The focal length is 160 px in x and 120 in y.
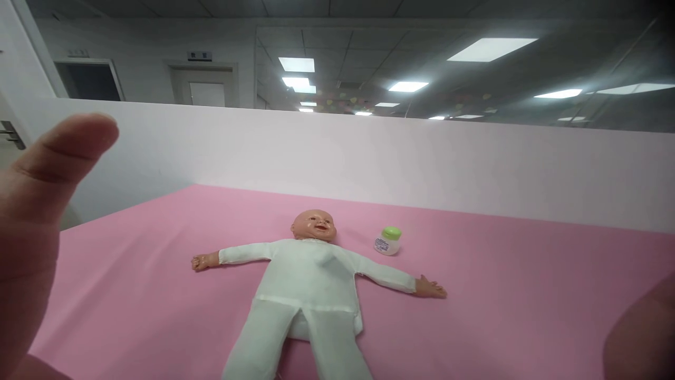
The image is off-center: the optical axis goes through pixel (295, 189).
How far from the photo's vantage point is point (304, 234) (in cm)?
39.1

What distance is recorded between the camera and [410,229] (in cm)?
59.4

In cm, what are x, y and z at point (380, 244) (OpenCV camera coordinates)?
(22.4, 19.4, 43.3)

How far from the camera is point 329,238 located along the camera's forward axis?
0.386m

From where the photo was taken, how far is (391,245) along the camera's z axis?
0.417 metres

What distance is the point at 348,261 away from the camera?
1.117 feet

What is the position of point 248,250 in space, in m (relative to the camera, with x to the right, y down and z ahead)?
(-0.106, 0.182, 0.366)

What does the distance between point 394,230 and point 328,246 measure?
0.191 m

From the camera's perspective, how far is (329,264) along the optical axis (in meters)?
0.319

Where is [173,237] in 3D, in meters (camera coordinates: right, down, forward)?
(-0.328, 0.170, 0.440)

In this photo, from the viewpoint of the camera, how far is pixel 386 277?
1.070 feet

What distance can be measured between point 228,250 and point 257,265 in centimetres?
8.0

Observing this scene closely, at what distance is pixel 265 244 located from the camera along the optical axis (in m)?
0.388

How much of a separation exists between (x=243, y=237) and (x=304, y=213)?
7.68 inches

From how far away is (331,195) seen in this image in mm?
1217
